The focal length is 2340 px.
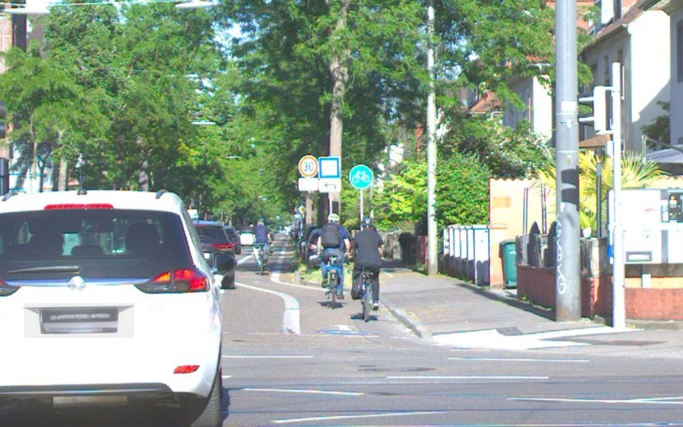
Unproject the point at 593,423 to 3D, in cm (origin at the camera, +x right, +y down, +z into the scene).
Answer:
(180, 149, 1670)

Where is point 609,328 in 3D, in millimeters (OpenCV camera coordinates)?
(3729, 1597, 32589)

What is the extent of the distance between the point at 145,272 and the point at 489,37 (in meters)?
51.8

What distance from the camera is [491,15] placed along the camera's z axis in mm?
60640

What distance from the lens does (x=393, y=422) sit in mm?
16933

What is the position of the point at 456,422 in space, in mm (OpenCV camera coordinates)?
(829, 1499, 16886)

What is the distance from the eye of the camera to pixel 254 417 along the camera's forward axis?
700 inches

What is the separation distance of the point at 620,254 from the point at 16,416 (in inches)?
731

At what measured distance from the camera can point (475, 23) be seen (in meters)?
66.9

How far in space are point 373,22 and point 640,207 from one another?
104 feet

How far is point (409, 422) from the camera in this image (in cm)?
1696

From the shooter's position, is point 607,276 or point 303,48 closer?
point 607,276

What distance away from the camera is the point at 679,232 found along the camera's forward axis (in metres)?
32.6

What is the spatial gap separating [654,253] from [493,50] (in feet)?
110

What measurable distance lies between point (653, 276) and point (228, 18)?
35.6 m

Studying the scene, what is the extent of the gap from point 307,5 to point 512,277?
29.9m

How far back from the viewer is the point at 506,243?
5425cm

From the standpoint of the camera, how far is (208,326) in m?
14.8

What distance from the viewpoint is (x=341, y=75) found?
257ft
